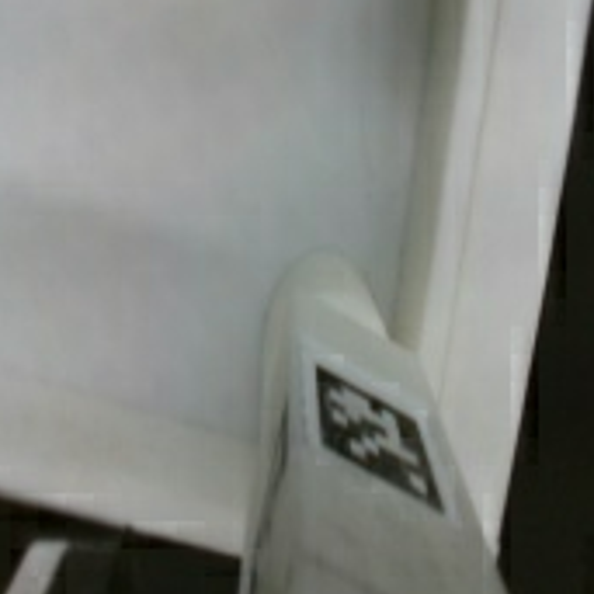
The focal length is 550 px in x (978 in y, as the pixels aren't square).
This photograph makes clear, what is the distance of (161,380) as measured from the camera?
15.8cm

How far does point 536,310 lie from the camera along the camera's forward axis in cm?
13.0

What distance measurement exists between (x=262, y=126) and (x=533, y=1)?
69 millimetres

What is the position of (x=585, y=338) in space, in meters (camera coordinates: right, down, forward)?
(0.087, 0.007, 0.163)

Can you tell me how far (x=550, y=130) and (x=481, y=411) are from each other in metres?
0.041

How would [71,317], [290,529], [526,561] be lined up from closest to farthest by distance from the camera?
[290,529] → [71,317] → [526,561]

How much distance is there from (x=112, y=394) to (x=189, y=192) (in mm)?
39

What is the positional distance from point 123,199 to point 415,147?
0.080m

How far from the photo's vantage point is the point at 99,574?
0.078 m

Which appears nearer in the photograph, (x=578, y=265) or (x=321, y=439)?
(x=321, y=439)

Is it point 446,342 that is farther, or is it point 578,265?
point 578,265

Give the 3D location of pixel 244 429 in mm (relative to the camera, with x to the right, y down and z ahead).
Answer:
(-15, 22, 161)

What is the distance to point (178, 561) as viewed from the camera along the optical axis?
0.548ft

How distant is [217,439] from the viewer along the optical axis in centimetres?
15.8

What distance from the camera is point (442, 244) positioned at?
0.423ft

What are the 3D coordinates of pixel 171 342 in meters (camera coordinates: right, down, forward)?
(-0.035, 0.007, 0.156)

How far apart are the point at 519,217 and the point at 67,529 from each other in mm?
128

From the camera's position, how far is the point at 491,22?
0.397ft

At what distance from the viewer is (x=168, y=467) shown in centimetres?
14.4

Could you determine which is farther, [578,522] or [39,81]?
[578,522]

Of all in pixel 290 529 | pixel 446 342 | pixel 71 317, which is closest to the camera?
pixel 290 529

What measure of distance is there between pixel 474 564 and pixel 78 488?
0.314 feet

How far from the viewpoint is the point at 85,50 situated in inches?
5.60
